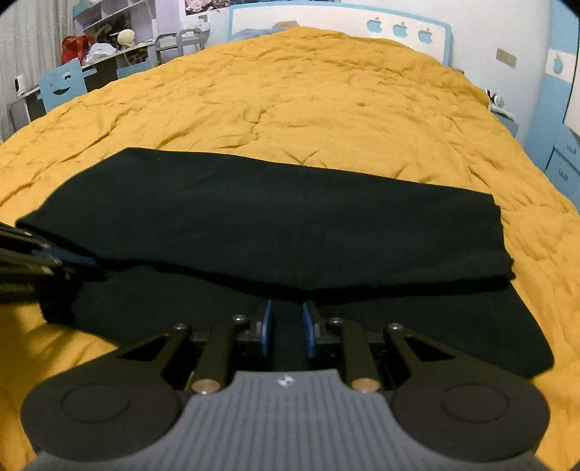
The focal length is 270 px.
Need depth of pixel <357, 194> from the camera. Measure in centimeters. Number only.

18.9

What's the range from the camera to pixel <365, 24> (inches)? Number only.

49.7

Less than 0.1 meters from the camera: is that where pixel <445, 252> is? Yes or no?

no

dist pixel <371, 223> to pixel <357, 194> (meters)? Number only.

0.024

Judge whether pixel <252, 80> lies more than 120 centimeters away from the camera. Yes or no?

no

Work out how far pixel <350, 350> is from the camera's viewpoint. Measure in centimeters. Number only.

7.5

